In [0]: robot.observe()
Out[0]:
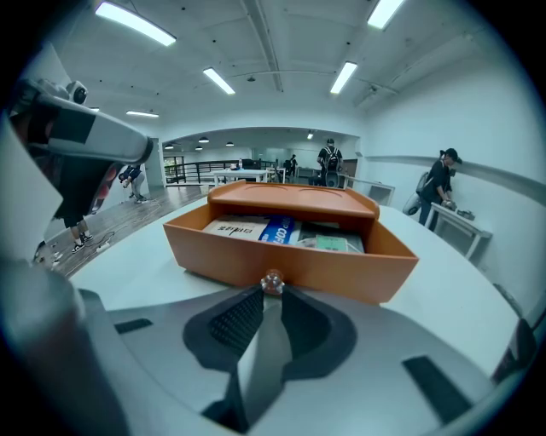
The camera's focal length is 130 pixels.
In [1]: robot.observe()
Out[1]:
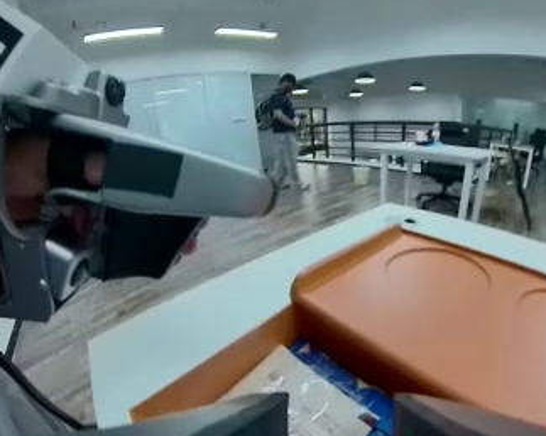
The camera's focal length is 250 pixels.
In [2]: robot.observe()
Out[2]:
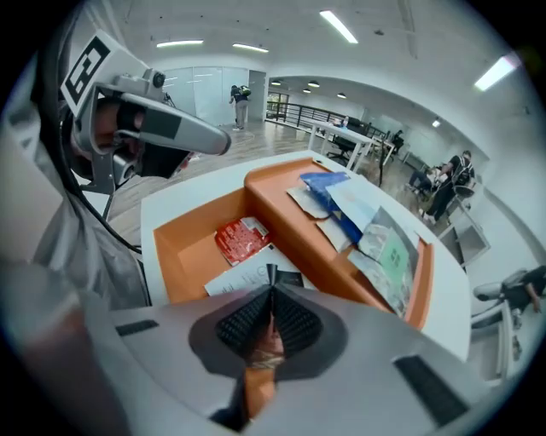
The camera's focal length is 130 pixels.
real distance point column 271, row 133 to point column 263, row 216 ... 4307 mm
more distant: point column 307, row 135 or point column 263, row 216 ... point column 307, row 135
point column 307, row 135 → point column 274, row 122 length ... 2064 mm
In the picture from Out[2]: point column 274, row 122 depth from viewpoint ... 4778 mm
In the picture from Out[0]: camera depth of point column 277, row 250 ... 104 mm
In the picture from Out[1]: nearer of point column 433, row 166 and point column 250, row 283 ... point column 250, row 283
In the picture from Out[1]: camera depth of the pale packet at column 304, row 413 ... 114 mm
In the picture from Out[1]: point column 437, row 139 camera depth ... 1965 mm
